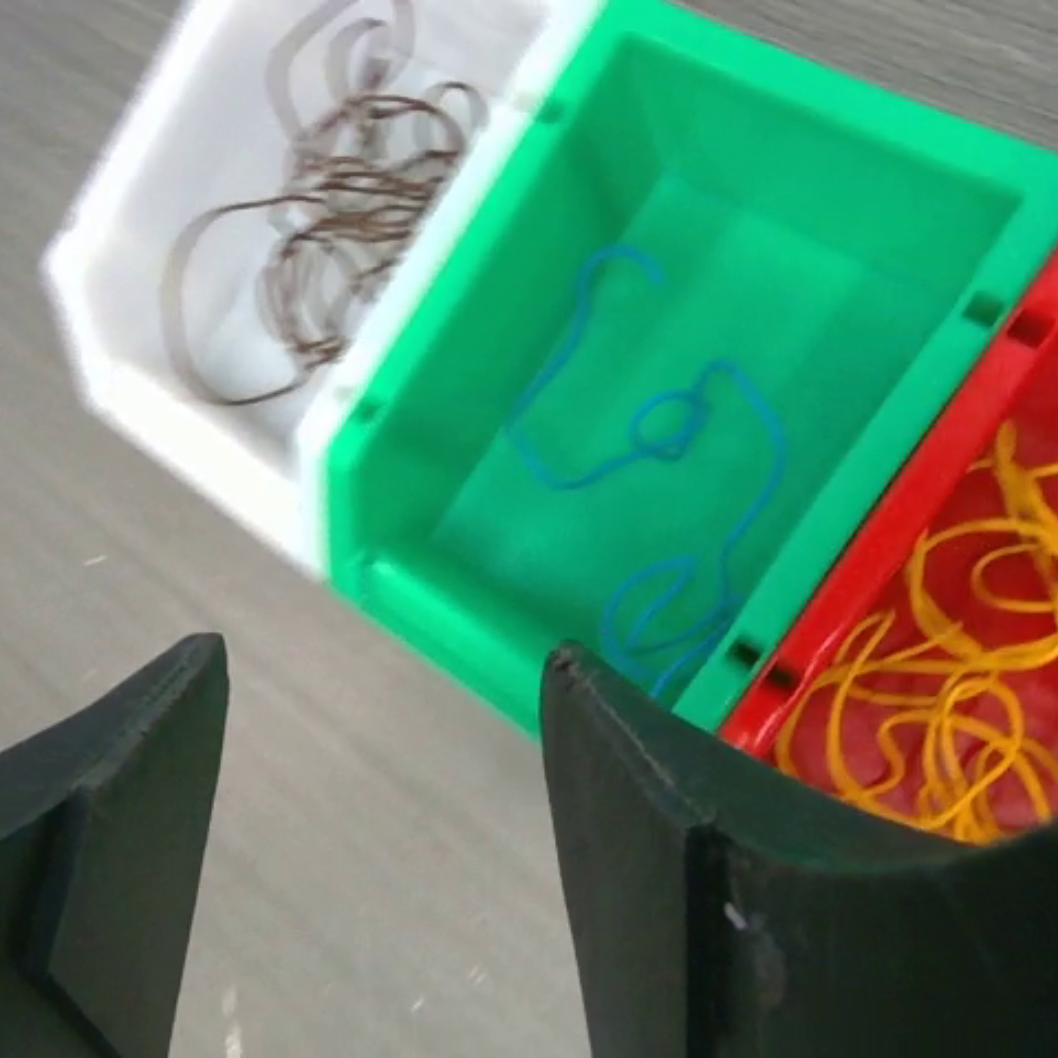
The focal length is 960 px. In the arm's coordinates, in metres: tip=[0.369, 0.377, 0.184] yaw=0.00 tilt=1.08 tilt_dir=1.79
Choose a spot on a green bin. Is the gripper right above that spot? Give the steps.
Green bin: pixel (884, 188)
Spot straight below the gripper: (582, 675)
Offset right in the image ≈ 0.090 m
Offset up in the image ≈ 0.115 m
Image right, in the arm's axes = (cos(yaw), sin(yaw)) = (cos(0.00), sin(0.00)) = (1.000, 0.000)
Image up, in the arm's axes = (-sin(yaw), cos(yaw)) = (0.000, 1.000)
Move = offset right * image right + offset up * image up = 0.090 * (1.000, 0.000) + 0.115 * (0.000, 1.000) = (0.090, 0.115) m
New position = tip + move = (0.369, 0.377) + (0.090, 0.115) = (0.459, 0.492) m
Distance to move = sqrt(0.090^2 + 0.115^2) = 0.146 m
Lined up (within 0.02 m)? 0.146 >= 0.02, so no
